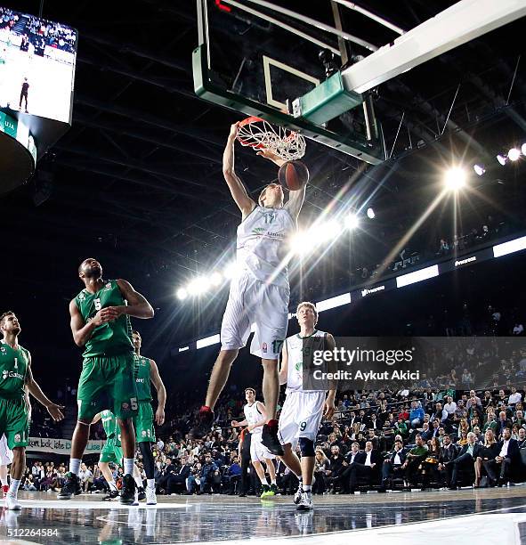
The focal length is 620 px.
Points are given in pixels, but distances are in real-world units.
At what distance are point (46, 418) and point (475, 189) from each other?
60.2 feet

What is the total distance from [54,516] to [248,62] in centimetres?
386

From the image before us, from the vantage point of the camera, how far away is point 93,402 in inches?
222

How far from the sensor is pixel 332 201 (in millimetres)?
15578

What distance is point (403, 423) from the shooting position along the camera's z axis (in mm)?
14133

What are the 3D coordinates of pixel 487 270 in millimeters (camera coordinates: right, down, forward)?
(6847, -68, 19047)

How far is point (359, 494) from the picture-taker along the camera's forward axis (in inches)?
431

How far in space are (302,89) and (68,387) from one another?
22.7m

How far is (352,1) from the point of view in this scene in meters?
8.77

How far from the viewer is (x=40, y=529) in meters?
3.56

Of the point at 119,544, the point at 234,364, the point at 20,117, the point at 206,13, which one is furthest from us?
the point at 234,364

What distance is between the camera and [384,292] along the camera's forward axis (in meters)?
18.8

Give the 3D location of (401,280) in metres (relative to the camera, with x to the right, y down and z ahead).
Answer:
(3.90, 0.21, 17.53)

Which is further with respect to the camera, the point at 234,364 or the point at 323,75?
the point at 234,364

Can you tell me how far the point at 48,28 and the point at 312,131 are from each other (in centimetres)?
519

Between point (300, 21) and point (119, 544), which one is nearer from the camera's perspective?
point (119, 544)

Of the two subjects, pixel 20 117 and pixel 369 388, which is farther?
pixel 369 388

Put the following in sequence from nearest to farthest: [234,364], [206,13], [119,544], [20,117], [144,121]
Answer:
[119,544], [206,13], [20,117], [144,121], [234,364]

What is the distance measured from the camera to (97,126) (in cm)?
1341

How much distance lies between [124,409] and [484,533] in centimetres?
356

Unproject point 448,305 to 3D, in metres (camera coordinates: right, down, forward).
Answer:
(5.87, 1.03, 19.80)

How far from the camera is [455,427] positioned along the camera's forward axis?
1338 centimetres

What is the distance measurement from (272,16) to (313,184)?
988cm
